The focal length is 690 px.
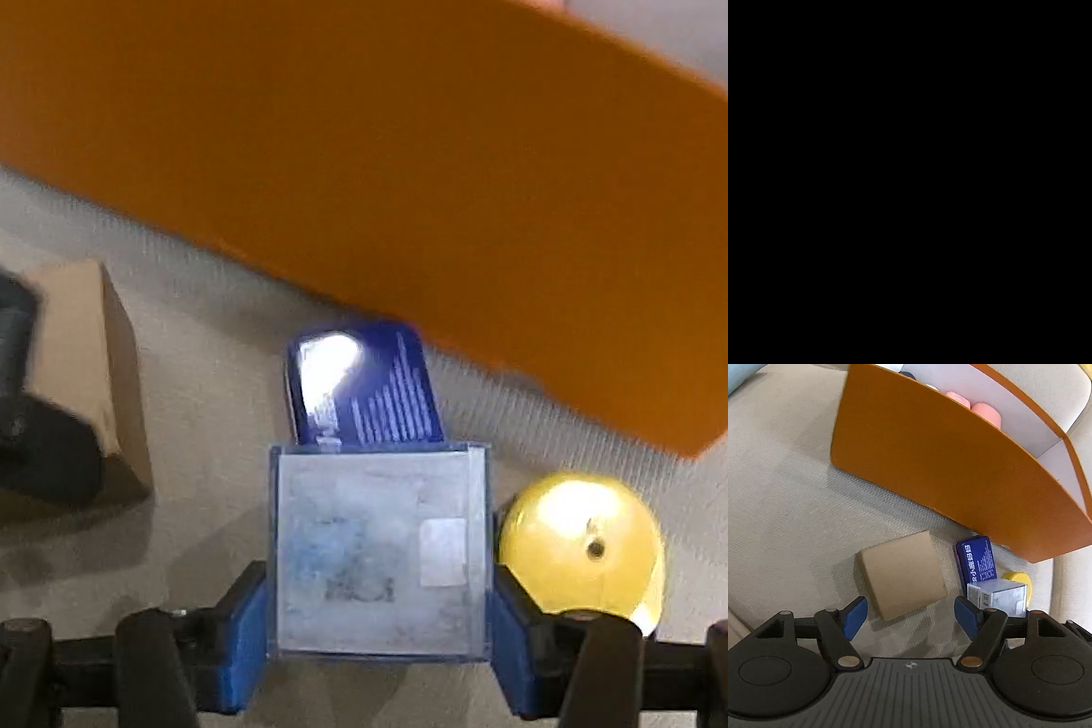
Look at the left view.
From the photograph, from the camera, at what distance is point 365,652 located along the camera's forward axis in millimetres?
119

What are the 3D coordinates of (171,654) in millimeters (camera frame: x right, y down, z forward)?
(-25, 37, 82)

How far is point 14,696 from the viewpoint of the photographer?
0.064m

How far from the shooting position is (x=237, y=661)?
9.9 cm

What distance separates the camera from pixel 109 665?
0.085 metres

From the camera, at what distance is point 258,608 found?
11.6 cm

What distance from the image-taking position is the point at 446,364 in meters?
0.237

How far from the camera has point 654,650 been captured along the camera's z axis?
87 millimetres

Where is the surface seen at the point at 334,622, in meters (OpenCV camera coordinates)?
(-0.005, 0.047, 0.122)

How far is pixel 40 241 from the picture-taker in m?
0.249

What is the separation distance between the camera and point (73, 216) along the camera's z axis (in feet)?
0.845
